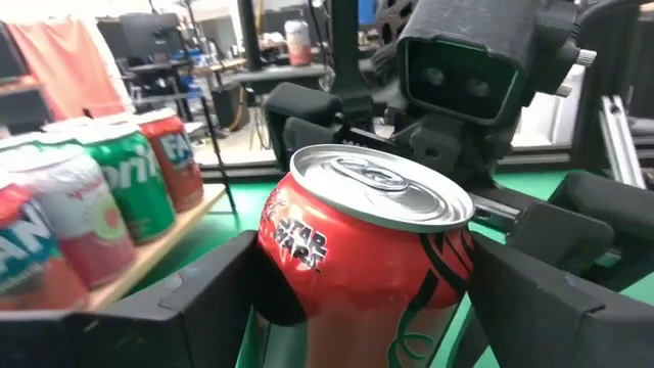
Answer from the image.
Q1. At what distance from the camera does the spot at pixel (320, 326) appear? Use mm. Just the number.
A1. 78

Q2. Checking: how far is the spot at pixel (26, 163) from the spot at pixel (406, 203)? Use mm. Just the number.
A2. 328

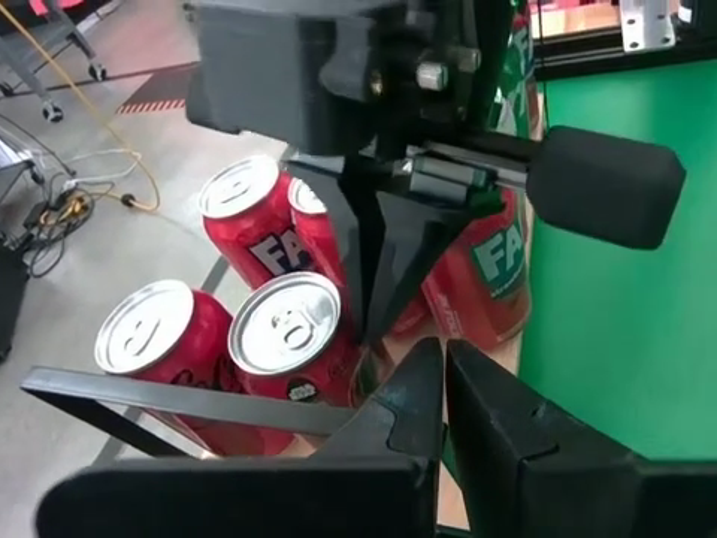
Q3. At what distance from the camera does the spot at pixel (387, 41) appear? Use mm. Just the number.
A3. 112

Q4. Checking: how far is the spot at pixel (100, 245) from the spot at pixel (387, 41)? Use mm. Just the number.
A4. 2510

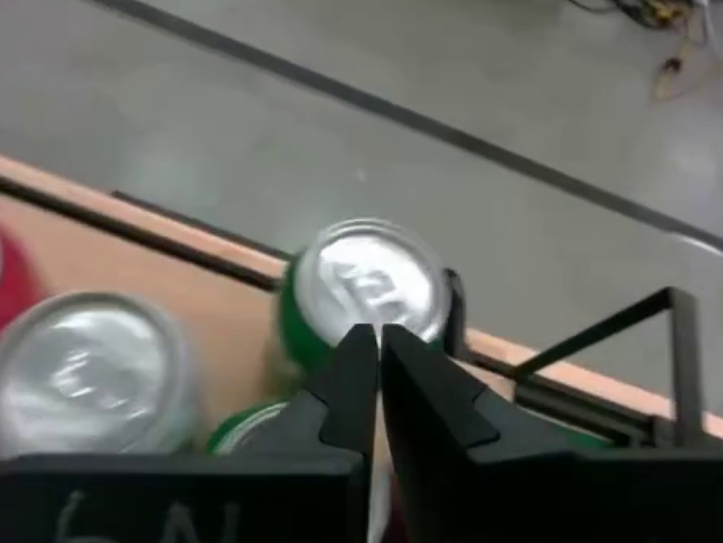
Q5. At what distance from the camera does the spot at pixel (576, 28) appear? Use mm. Just the number.
A5. 2024

Q6. Checking: how far is the spot at pixel (359, 156) from the spot at pixel (136, 165)? Use mm. Just the number.
A6. 622

